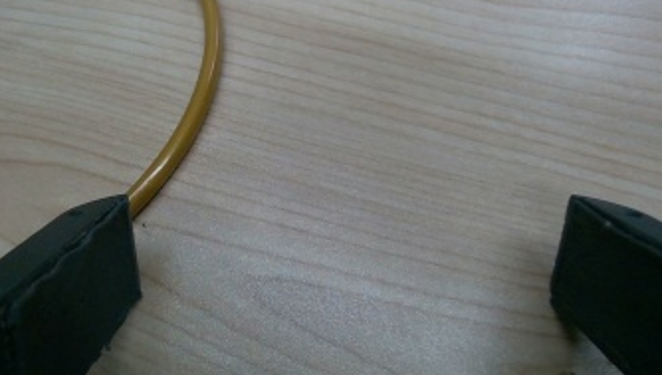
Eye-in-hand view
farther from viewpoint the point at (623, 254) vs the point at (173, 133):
The point at (173, 133).
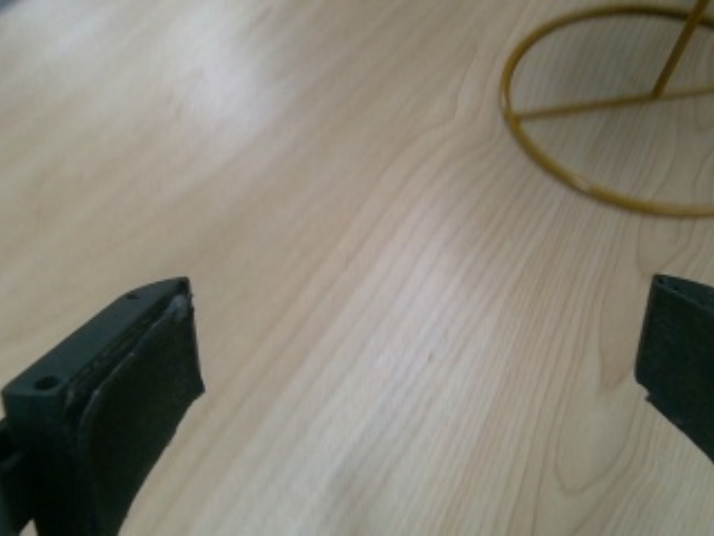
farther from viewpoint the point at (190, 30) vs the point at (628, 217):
The point at (190, 30).
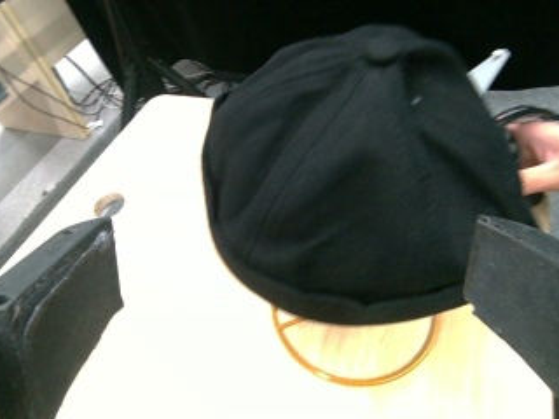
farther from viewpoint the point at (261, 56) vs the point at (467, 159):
The point at (261, 56).
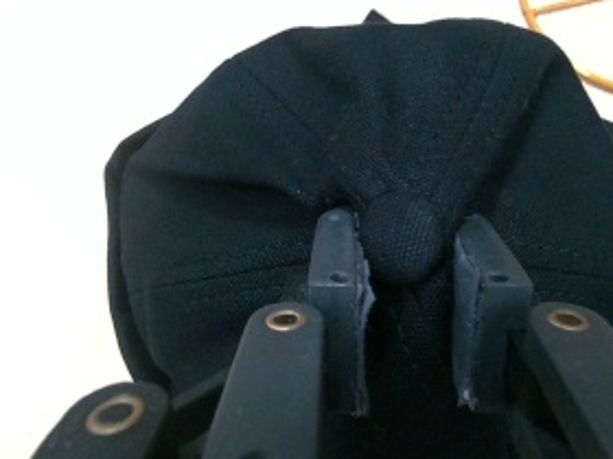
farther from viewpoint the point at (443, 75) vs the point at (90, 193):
The point at (90, 193).
